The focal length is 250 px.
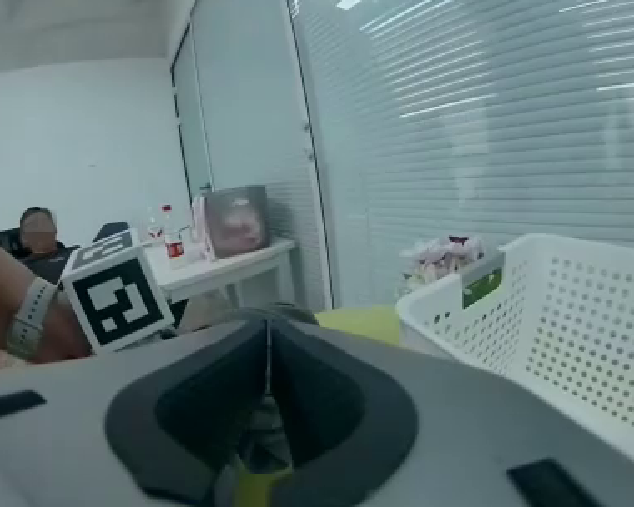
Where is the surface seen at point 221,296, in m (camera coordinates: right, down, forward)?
(-0.801, 0.387, 2.077)

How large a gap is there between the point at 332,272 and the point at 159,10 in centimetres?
317.1

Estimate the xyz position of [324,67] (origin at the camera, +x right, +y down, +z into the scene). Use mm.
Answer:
(44, -551, 628)

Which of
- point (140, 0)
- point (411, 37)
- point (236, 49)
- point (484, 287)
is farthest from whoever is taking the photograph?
point (140, 0)

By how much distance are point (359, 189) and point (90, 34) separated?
299.8cm

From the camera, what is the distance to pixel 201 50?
116.1 cm

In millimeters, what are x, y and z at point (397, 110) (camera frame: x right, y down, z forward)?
(210, -333, 545)

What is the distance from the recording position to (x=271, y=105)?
858 mm

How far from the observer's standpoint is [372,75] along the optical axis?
0.545 m

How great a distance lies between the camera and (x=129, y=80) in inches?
63.19

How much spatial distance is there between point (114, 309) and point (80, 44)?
3055 millimetres

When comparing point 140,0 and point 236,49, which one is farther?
point 140,0

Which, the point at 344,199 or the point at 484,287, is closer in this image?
the point at 484,287

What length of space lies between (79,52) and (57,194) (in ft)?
4.756

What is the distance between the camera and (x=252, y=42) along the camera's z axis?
79.4 cm

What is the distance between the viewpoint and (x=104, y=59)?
1383 mm

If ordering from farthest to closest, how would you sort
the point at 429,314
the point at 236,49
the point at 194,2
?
the point at 194,2
the point at 236,49
the point at 429,314

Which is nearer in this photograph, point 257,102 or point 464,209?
point 464,209

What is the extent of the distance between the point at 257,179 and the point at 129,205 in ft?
5.603

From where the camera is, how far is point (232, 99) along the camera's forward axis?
41.75 inches

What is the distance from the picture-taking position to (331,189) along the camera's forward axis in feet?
2.638

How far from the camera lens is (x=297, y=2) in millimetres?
570

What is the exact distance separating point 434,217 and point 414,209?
0.179 ft
